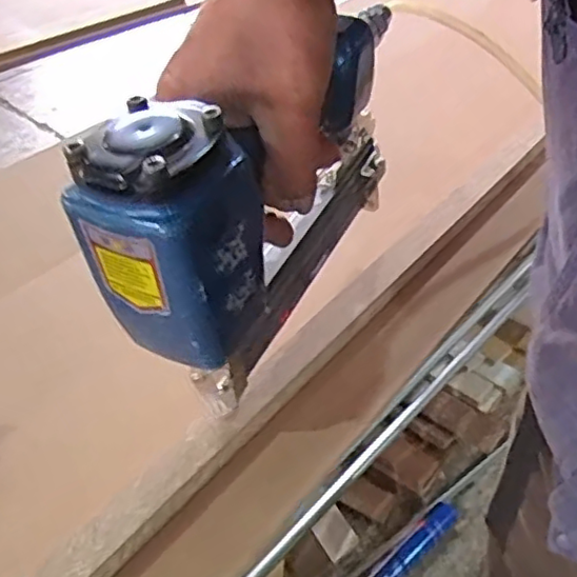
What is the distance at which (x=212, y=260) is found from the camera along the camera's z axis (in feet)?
0.815

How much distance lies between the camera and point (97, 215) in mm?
238

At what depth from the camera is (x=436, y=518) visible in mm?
1292

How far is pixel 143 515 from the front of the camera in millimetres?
326

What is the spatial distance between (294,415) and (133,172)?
0.204 m

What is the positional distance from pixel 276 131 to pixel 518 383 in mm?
1336

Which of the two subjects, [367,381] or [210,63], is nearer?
[210,63]

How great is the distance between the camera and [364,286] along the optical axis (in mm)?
434

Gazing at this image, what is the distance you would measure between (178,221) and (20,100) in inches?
96.62

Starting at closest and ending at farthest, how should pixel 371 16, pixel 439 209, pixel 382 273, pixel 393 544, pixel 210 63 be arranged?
pixel 210 63 → pixel 371 16 → pixel 382 273 → pixel 439 209 → pixel 393 544

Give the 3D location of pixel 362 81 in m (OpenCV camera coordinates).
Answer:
(0.041, -0.114, 0.354)

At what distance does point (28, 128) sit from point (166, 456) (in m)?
2.383

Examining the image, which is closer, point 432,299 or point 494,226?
point 432,299

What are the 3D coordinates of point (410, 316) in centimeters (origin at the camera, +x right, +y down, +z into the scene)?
(8.2, 1.8, 44.2)

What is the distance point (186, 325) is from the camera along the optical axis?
0.859ft

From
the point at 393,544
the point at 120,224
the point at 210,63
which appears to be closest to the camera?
the point at 120,224

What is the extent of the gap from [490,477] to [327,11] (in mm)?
1283

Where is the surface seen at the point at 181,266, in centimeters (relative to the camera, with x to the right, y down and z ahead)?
(-3.9, -0.8, 23.9)

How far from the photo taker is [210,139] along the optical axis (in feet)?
0.798

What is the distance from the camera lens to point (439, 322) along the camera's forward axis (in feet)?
1.432

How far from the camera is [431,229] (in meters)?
0.479

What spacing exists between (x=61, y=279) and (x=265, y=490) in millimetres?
220
